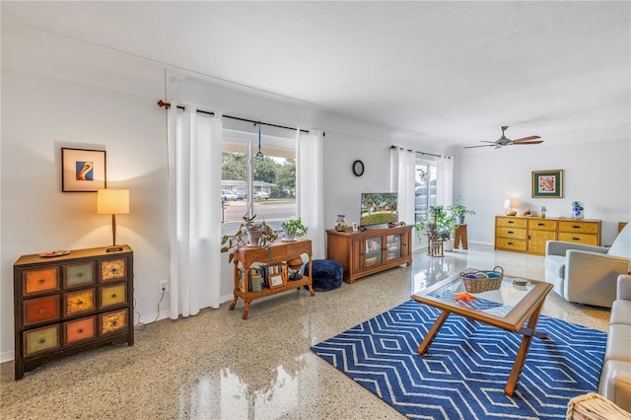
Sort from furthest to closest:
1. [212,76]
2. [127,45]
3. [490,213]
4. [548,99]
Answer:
[490,213] > [548,99] > [212,76] > [127,45]

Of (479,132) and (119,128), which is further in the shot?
(479,132)

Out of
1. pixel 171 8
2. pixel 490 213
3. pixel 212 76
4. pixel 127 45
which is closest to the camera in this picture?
pixel 171 8

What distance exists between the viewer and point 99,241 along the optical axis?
2561mm

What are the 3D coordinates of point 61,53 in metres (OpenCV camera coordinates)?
(-1.98, -1.22, 2.30)

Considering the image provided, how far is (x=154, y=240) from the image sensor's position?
2850mm

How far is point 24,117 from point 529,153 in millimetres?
7847

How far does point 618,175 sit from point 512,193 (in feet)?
5.43

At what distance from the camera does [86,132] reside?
98.0 inches

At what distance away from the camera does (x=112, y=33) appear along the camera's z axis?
2.16 metres

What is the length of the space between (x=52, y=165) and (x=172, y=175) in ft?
2.86

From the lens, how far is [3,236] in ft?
7.11

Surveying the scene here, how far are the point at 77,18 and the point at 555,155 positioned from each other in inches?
297

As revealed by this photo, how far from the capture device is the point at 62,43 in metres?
2.27

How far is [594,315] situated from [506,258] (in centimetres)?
271

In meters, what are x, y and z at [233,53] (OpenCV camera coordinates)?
(-0.69, -1.30, 2.46)

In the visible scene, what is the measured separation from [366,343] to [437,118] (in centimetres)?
360

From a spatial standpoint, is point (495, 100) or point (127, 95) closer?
point (127, 95)

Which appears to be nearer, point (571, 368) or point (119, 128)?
point (571, 368)

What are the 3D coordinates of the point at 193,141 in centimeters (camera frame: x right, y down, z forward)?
(-124, -70, 300)

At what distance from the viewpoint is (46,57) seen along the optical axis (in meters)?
2.27

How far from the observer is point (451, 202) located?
697 centimetres

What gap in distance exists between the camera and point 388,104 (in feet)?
12.5
